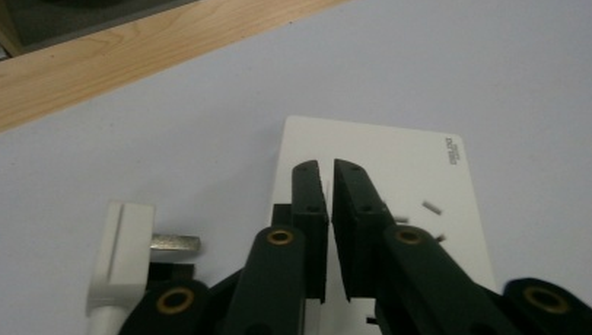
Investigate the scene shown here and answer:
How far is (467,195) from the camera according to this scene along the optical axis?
0.433 feet

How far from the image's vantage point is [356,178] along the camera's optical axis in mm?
91

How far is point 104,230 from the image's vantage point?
0.10 metres

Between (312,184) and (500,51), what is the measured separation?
0.22 meters

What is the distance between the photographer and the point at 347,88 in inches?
7.83

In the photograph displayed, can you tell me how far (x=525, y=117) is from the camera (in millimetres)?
192

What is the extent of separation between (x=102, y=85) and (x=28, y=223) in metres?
0.12

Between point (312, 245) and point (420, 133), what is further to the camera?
point (420, 133)

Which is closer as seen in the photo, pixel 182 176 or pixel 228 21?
pixel 182 176

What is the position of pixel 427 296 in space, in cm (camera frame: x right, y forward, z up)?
(2.3, 5.4, -2.2)

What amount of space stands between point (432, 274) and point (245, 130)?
136 millimetres

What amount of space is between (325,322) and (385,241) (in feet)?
0.16

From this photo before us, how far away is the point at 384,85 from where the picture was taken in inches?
7.93

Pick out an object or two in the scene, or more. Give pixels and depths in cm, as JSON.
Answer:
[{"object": "power strip", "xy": [409, 175], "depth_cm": 13.6}]

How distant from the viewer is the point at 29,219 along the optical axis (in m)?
0.14

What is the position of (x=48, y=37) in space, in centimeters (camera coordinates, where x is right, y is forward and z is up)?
(-94.6, 119.7, 50.0)

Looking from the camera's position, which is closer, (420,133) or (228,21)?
(420,133)

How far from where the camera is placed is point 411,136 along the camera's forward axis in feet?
0.48
